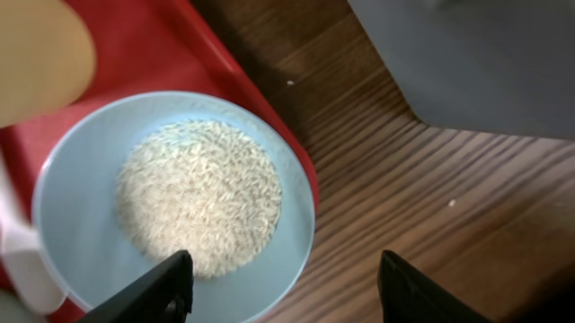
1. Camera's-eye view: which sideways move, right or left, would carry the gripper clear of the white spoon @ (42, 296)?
Right.
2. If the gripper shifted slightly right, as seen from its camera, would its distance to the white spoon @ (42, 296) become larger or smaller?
Larger.
